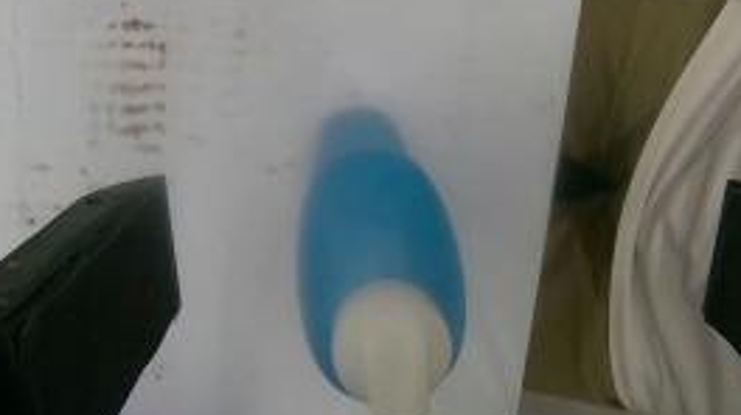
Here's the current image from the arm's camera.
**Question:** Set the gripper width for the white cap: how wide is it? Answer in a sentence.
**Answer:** The estimated width of the white cap is 3.4 cm.

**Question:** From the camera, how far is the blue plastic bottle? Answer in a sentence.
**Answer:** In this image, the depth of the blue plastic bottle is roughly 18.6 cm.

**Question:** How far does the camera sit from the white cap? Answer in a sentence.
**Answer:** Looking through the camera, the white cap is about 16.3 cm away.

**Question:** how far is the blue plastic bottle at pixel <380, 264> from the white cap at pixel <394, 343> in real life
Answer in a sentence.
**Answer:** The segment joining the white cap at pixel <394, 343> and the blue plastic bottle at pixel <380, 264> has a length of 2.9 cm.

